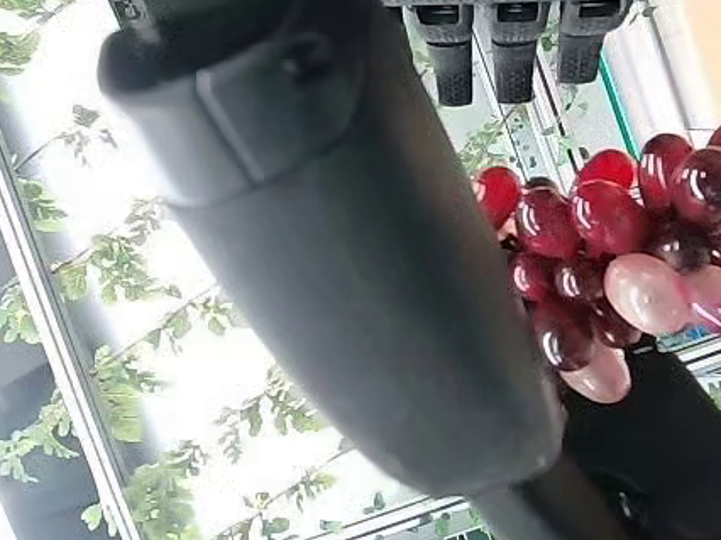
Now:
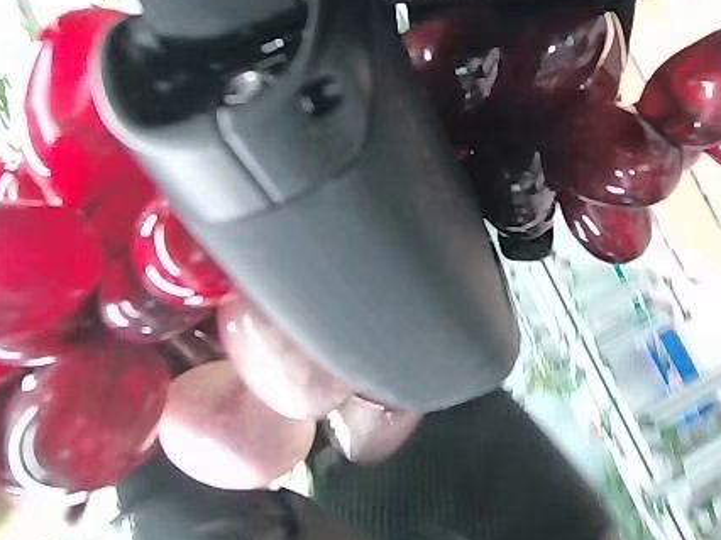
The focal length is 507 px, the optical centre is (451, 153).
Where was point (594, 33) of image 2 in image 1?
moved
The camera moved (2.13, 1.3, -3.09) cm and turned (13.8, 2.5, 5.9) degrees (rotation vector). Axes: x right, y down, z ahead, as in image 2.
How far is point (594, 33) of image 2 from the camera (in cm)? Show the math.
In image 1: it moved, so can't triangulate
Depth by eye ≈ 8.3 cm
